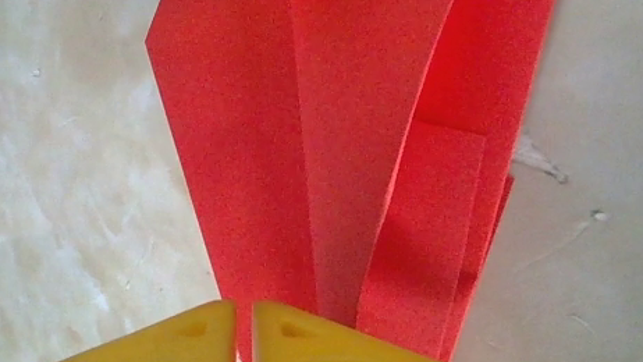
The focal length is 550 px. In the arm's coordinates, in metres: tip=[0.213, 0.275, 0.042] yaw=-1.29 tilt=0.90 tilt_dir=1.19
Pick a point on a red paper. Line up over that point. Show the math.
Red paper: at (407, 295)
Going straight down, the gripper lands at: (331, 299)
Error right in the image ~ 0.014 m
Error up in the image ~ 0.002 m
Image right, in the arm's axes = (cos(yaw), sin(yaw)) = (cos(-1.29), sin(-1.29)) = (0.277, -0.961)
Image up, in the arm's axes = (-sin(yaw), cos(yaw)) = (0.961, 0.277)
Move = error right * image right + error up * image up = 0.014 * (0.277, -0.961) + 0.002 * (0.961, 0.277) = (0.006, -0.013) m
Target = tip + move = (0.213, 0.275) + (0.006, -0.013) = (0.219, 0.262) m
Distance to move = sqrt(0.006**2 + (-0.013)**2) = 0.014 m
Lined up before moving (within 0.02 m)? 0.014 < 0.02, so yes
